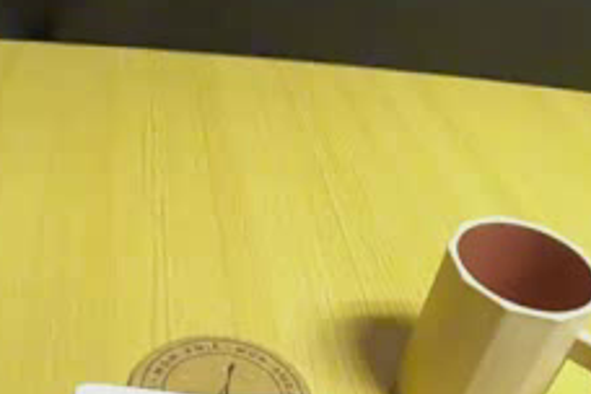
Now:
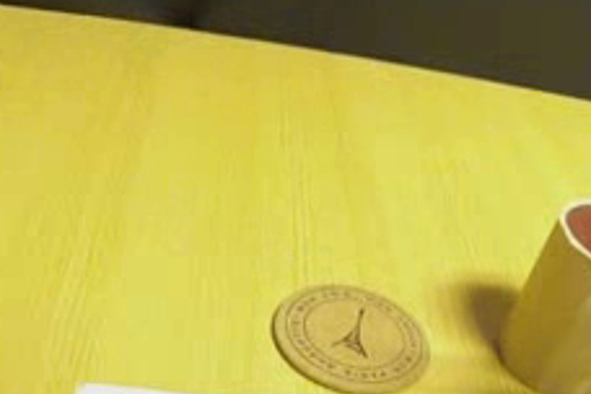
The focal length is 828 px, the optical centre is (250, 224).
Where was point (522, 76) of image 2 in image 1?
[411, 61]
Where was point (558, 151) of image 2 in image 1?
[456, 144]
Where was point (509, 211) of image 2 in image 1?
[403, 222]
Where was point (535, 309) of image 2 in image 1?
[434, 344]
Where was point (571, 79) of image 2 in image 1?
[466, 60]
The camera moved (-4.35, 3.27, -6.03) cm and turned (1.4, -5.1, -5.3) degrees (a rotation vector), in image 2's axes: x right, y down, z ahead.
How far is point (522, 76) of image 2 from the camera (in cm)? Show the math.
In image 1: (411, 61)
Lens distortion: too large to triangulate
Depth by eye ≈ 78.0 cm
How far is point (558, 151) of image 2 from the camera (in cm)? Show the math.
In image 1: (456, 144)
Lens distortion: too large to triangulate
Depth by eye ≈ 71.4 cm
